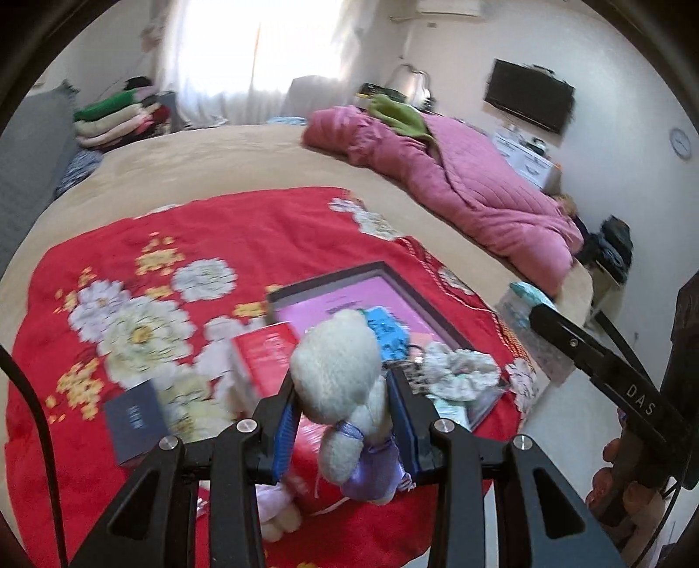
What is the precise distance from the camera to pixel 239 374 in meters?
0.229

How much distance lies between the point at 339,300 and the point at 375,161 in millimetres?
762

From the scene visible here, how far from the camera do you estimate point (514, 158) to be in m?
1.540

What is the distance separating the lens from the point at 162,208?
1.644 ft

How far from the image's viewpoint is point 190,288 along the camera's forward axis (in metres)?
0.385

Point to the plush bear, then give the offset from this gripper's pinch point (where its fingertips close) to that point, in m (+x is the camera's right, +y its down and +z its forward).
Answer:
(345, 385), offset (0.000, -0.005, -0.033)

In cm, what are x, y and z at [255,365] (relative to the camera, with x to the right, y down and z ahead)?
(-8.3, 5.4, 22.8)

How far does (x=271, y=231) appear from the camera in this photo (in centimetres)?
52.9

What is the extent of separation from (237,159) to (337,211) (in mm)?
568

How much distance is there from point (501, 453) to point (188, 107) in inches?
111.50

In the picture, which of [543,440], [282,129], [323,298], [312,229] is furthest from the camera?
[282,129]

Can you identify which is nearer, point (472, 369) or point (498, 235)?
point (472, 369)

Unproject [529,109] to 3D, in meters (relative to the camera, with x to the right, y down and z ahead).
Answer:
(1.505, -1.614, 1.375)

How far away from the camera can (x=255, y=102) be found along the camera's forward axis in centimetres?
199.6

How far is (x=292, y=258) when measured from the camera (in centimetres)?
48.2

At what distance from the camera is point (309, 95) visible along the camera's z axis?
224.8cm

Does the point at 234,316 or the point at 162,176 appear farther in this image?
the point at 162,176

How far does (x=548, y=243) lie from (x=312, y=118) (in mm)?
1053
